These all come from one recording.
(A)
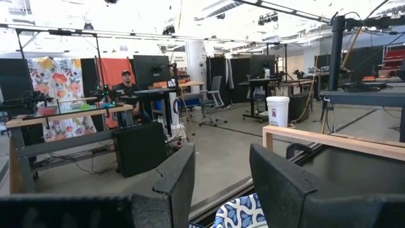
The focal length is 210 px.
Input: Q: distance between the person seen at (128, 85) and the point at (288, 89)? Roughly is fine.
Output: 3.6 meters
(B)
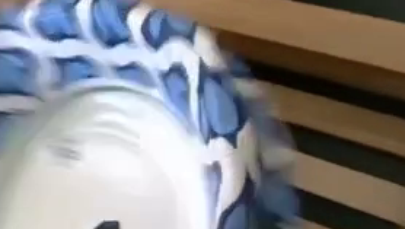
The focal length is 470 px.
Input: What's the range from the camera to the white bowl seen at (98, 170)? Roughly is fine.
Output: 0.2 meters
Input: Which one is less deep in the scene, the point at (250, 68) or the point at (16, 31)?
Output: the point at (16, 31)
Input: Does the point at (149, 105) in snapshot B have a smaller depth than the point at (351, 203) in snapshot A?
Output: no
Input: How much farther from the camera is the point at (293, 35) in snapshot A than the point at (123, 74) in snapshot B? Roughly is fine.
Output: 5.1 meters
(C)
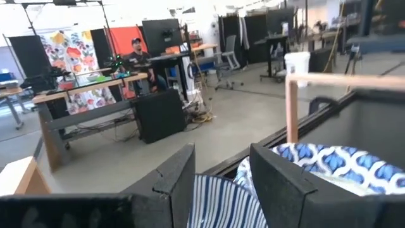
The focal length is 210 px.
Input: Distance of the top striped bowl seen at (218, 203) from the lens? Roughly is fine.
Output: 0.2 meters
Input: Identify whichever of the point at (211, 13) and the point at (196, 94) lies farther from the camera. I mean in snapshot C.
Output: the point at (211, 13)
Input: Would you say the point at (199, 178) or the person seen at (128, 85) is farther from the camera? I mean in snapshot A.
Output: the person seen at (128, 85)
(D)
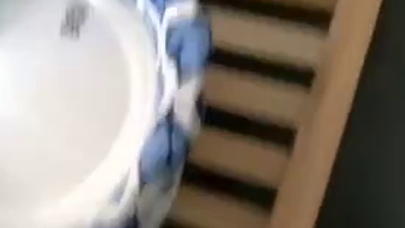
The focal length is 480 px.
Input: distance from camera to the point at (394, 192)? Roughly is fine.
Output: 0.2 meters
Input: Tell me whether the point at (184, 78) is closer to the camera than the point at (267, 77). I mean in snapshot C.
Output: yes
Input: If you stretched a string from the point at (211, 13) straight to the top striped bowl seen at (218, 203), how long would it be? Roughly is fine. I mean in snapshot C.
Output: 5.3 meters
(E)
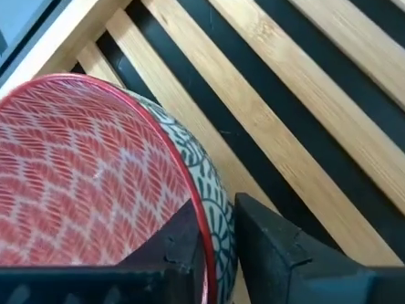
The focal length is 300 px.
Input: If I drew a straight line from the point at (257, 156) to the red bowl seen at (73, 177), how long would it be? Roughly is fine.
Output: 0.1 meters
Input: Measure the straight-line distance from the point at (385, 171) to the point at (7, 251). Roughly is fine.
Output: 0.2 meters
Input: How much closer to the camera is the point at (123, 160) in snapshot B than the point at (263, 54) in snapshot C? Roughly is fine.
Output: 4.8 meters
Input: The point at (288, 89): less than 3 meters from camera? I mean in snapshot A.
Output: no
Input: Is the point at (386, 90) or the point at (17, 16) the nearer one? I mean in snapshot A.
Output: the point at (386, 90)
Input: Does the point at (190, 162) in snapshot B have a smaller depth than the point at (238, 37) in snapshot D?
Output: yes
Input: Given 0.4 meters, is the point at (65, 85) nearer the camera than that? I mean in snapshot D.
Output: yes
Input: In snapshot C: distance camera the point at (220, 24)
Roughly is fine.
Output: 4.8 meters
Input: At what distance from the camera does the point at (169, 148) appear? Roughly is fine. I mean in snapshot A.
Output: 3.2 meters
